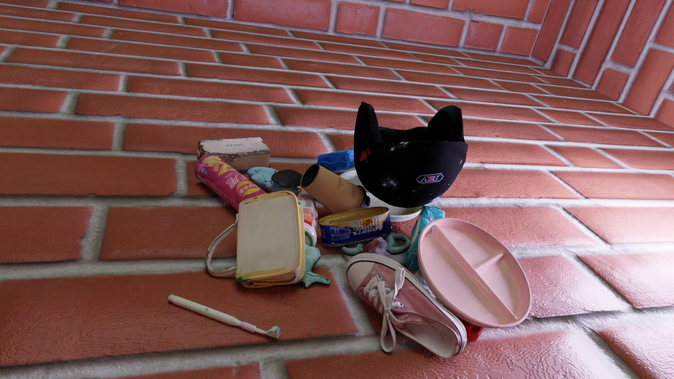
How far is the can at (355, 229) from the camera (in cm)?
98.3
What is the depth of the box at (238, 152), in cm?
119.5
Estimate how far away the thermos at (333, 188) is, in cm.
103.8
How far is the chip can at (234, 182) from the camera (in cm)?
104.6
